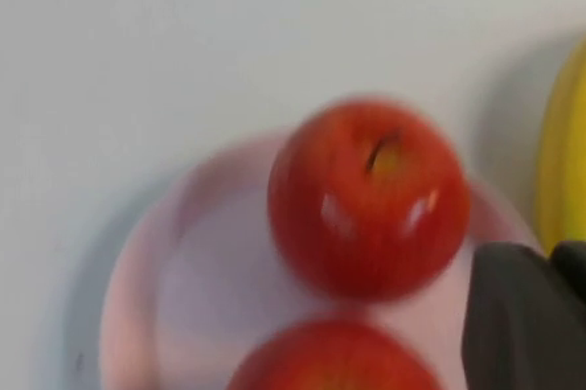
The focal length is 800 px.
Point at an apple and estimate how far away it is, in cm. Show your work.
Position in the image: (367, 193)
Endpoints: (267, 198), (468, 198)
Span in pixels = 468 - 267 = 201 px
True span: about 7.6 cm
Distance from the camera = focal length * true span / span in pixels = 800 * 7.6 / 201 = 30.2 cm
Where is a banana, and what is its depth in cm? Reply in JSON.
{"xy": [582, 163], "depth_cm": 34.1}
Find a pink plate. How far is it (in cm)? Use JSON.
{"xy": [200, 290], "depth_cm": 34.9}
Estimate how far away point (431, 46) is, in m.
0.427
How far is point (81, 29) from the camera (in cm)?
44.1
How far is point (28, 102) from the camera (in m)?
0.414
